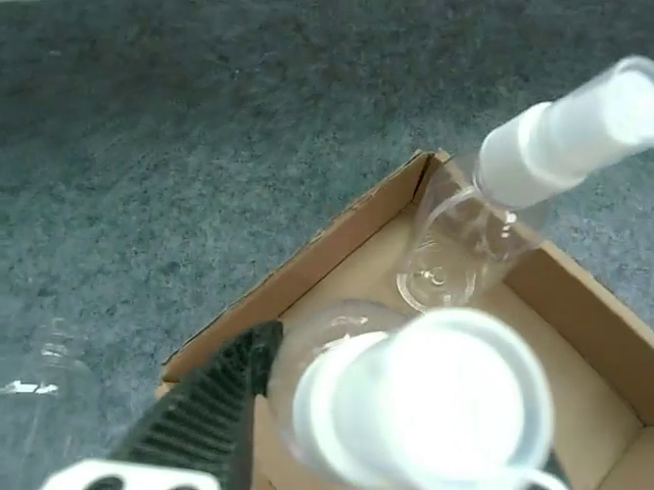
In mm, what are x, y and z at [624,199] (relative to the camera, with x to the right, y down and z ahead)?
(152, -24, 246)

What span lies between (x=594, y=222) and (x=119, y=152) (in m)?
0.25

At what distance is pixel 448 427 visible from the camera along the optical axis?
2.69 inches

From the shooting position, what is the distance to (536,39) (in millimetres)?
283

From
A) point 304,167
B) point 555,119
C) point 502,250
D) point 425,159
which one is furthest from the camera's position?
point 304,167

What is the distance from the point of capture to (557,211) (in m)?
0.24

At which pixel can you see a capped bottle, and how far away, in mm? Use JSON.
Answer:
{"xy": [408, 409], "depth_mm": 67}

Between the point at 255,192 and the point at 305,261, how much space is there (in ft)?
0.22

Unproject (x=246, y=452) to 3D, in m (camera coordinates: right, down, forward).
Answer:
(-0.018, 0.040, 0.089)

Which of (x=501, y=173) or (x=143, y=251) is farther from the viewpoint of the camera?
(x=143, y=251)

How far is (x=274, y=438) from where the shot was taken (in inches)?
7.83

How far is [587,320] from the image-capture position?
0.20m

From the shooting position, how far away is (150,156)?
0.816 feet

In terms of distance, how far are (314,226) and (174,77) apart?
0.12 m

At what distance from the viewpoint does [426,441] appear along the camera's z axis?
0.07 meters

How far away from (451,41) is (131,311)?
23.6cm

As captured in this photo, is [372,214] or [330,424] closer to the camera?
[330,424]

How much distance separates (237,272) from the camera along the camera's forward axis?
0.23 metres
